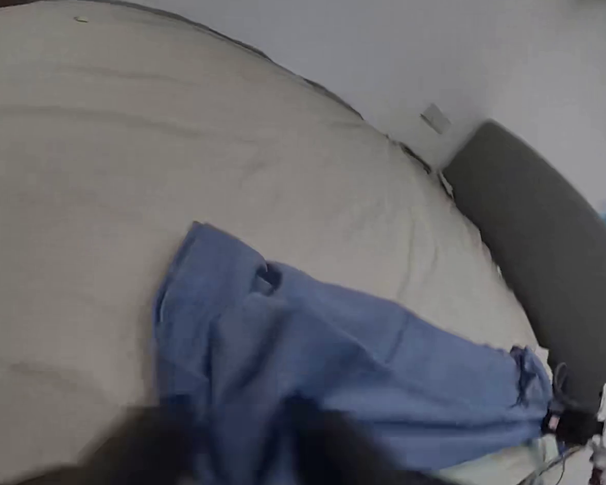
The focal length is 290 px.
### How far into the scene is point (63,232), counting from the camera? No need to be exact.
13 cm

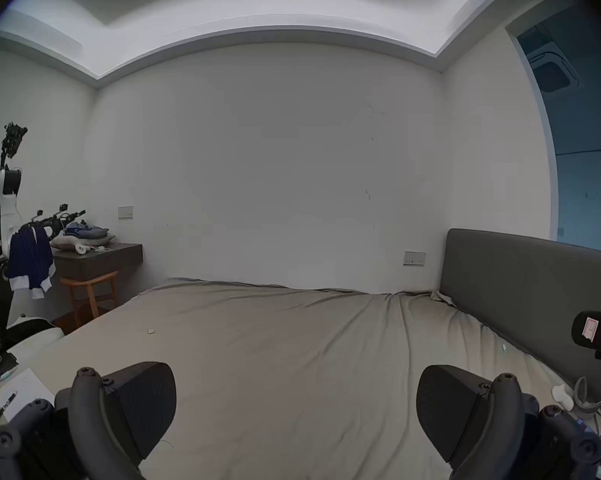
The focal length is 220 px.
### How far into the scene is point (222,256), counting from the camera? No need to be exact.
140 cm

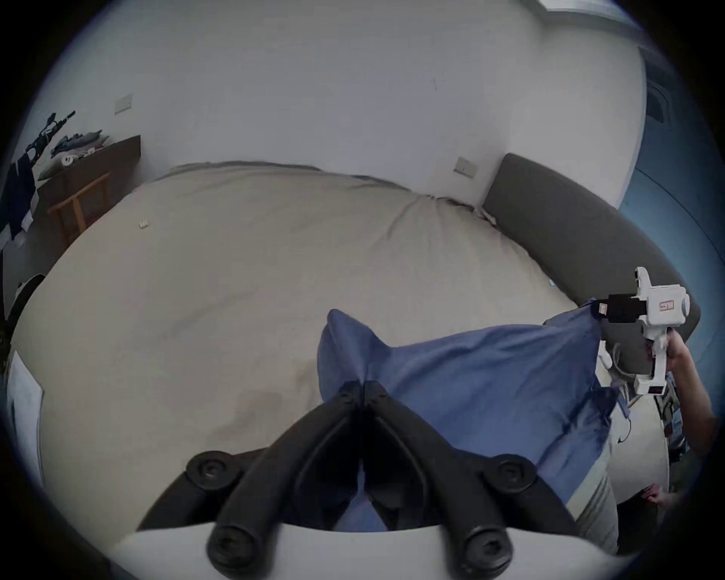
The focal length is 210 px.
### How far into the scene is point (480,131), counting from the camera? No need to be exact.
95 cm

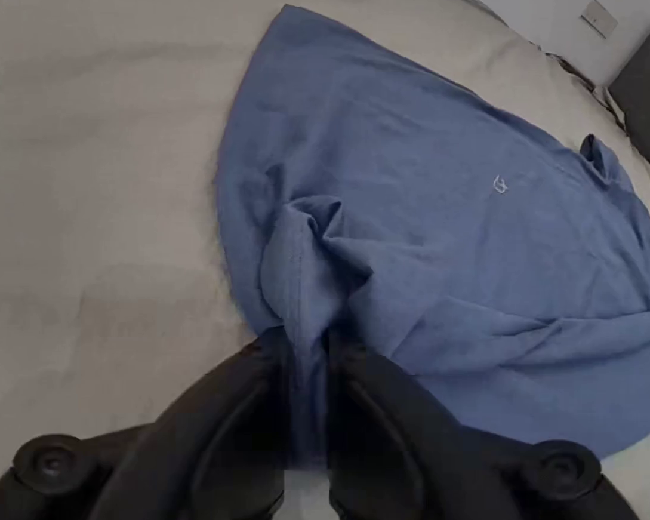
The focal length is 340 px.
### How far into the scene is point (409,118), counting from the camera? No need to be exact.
24 cm

